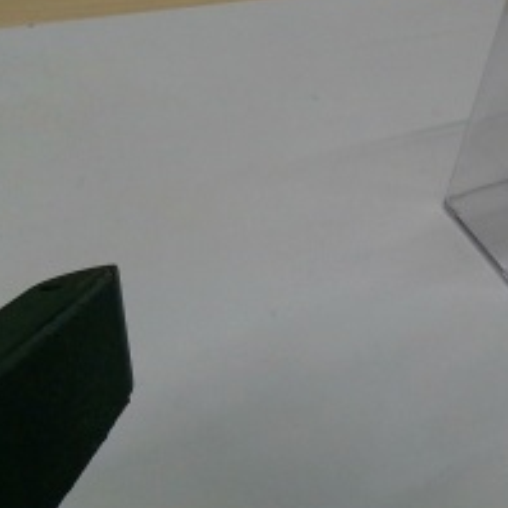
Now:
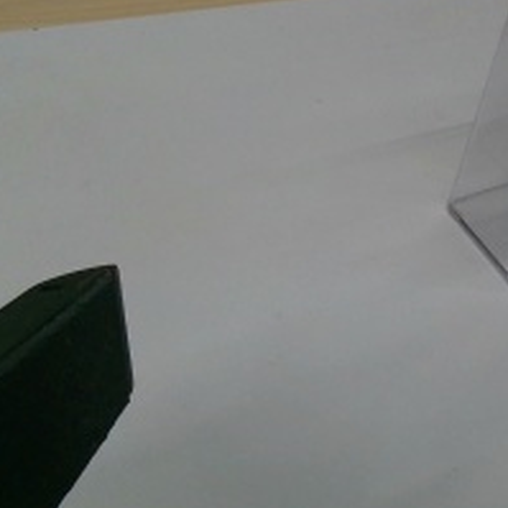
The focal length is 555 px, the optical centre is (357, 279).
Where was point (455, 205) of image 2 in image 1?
[451, 202]
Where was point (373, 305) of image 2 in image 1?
[369, 302]
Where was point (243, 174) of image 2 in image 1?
[239, 172]
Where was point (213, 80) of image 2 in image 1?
[209, 77]
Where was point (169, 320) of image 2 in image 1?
[164, 318]
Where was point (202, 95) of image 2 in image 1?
[198, 93]
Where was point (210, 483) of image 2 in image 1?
[205, 482]
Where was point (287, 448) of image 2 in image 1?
[282, 446]
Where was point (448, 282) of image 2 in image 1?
[444, 279]
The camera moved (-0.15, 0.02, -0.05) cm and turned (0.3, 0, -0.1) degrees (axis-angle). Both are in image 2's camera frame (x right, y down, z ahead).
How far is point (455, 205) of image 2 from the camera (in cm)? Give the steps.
In image 1: (451, 202)
Lens distortion: small
Corrected for the turn = (451, 202) rotated by (-0.3, 0, 0.1) degrees = (451, 205)
Disparity in x = 451 - 455 = -4 px, too small to triangulate
Depth by eye ≈ 24.3 cm
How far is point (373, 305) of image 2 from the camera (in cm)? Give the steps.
In image 1: (369, 302)
Lens distortion: small
Corrected for the turn = (369, 302) rotated by (-0.3, 0, 0.1) degrees = (369, 305)
Disparity in x = 369 - 373 = -4 px, too small to triangulate
Depth by eye ≈ 20.8 cm
